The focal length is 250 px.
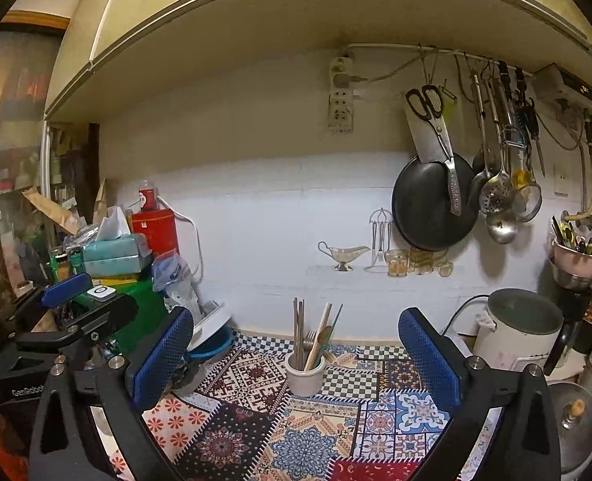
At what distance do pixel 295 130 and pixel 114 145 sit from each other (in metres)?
0.725

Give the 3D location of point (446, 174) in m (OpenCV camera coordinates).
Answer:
(0.313, -0.138, 0.430)

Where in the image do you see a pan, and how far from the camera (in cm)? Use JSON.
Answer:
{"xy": [432, 209], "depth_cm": 46.3}

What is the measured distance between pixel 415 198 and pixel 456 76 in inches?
14.51

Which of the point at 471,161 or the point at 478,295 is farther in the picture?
the point at 478,295

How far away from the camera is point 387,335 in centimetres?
63.3

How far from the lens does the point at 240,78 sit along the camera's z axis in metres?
0.557

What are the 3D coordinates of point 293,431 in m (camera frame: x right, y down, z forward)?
(-0.005, 0.391, 0.392)

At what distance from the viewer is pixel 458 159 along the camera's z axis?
42.8cm

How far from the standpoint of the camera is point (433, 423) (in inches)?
13.69

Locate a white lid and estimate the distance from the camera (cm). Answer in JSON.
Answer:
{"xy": [210, 324], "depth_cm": 57.0}

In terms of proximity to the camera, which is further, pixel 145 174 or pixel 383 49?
pixel 145 174

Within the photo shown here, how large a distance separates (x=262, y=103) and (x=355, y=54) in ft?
0.910

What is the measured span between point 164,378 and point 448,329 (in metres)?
0.660

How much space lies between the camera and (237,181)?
0.632 m

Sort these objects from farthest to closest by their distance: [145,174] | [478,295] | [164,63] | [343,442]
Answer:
[145,174] > [478,295] > [164,63] > [343,442]

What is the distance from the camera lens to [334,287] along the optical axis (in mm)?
637

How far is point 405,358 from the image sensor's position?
58.3cm

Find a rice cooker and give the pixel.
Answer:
(515, 329)

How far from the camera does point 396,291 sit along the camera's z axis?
59.9 centimetres
